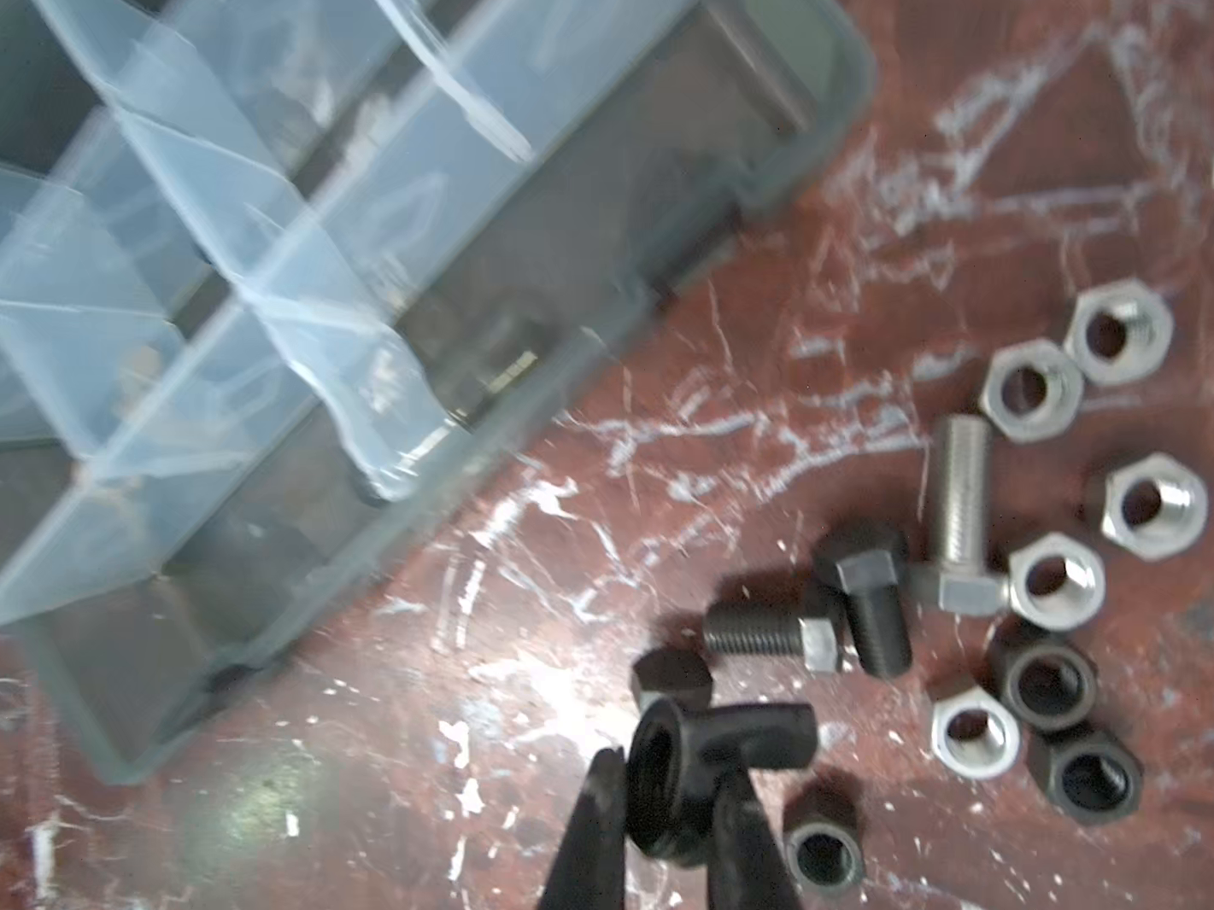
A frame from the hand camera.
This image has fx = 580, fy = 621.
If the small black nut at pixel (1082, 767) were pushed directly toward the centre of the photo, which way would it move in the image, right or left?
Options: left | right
left
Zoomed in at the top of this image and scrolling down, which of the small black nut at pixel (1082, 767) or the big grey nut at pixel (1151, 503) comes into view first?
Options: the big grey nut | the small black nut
the big grey nut
